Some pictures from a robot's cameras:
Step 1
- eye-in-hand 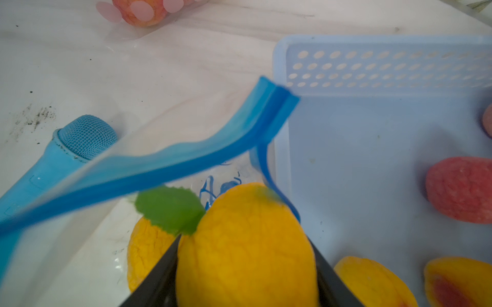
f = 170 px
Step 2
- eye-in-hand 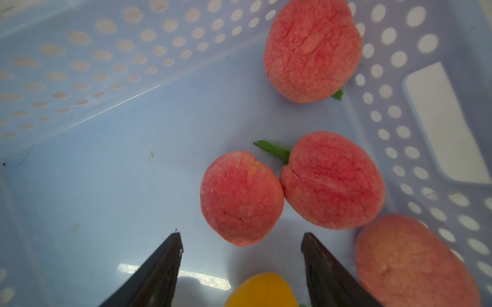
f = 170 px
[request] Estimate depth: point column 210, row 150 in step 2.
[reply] Looks like 15.0cm.
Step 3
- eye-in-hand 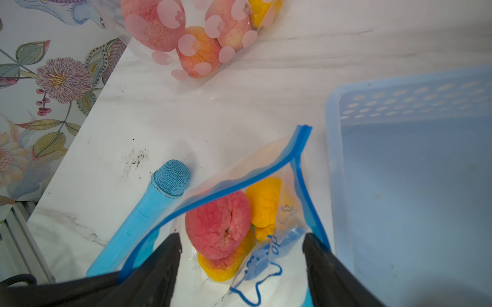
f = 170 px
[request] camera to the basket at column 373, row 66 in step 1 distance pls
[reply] Depth: 16.3cm.
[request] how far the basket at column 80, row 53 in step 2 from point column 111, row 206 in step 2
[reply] Somewhere around 11.4cm.
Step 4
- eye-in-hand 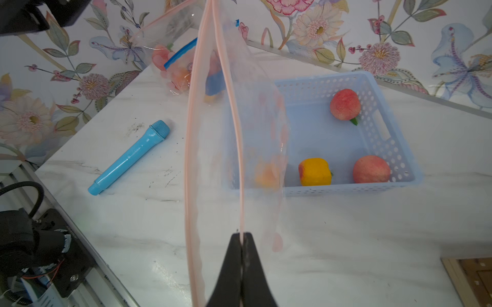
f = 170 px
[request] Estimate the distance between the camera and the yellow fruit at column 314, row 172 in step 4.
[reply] Estimated at 33.6cm.
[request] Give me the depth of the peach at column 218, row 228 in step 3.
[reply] I'd estimate 14.3cm.
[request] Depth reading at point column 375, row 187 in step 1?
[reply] Looks like 19.4cm.
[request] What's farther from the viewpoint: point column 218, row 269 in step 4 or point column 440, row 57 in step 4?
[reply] point column 440, row 57 in step 4
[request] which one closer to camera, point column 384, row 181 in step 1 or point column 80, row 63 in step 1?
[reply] It's point column 384, row 181 in step 1.
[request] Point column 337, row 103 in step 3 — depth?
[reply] Around 14.1cm.
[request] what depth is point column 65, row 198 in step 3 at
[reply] 33.9cm.
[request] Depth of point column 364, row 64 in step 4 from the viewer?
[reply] It's 50.6cm away.
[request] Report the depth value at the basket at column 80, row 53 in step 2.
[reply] Its depth is about 9.1cm.
